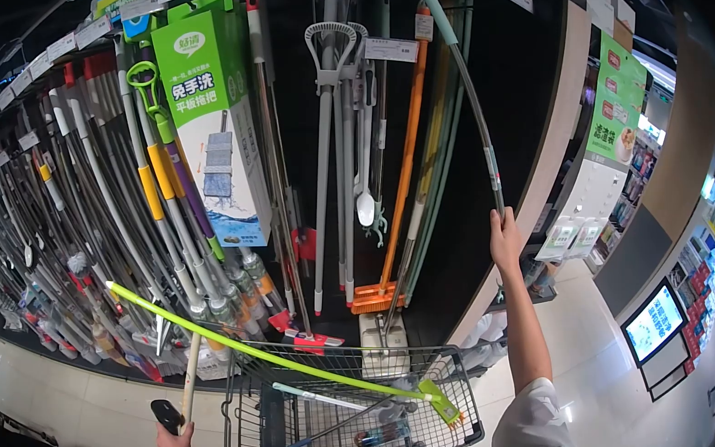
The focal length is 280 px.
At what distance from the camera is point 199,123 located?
450mm

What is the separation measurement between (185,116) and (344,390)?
1137 mm

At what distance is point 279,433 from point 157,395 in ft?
4.24

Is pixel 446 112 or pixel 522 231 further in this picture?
pixel 446 112

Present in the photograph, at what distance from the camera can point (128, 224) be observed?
28.28 inches

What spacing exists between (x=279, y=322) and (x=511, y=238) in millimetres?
1040

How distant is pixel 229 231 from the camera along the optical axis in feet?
2.08

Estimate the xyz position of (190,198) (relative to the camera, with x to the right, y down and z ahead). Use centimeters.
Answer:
(-46.8, -8.0, 69.2)

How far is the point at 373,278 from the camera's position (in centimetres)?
131.1

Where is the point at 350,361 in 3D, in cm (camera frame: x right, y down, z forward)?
(-3.0, 82.9, 156.0)

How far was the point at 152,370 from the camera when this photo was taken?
1057mm

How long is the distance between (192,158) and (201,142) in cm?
4.8

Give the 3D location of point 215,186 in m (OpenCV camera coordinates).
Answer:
(-0.302, -0.085, 0.548)

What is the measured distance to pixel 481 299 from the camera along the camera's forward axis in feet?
2.61

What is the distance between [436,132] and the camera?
84.0 centimetres

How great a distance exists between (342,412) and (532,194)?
1004 mm

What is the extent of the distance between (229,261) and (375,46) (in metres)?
0.90

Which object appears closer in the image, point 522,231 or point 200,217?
point 522,231

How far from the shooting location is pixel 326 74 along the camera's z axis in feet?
1.49

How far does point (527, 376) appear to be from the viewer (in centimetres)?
37.3
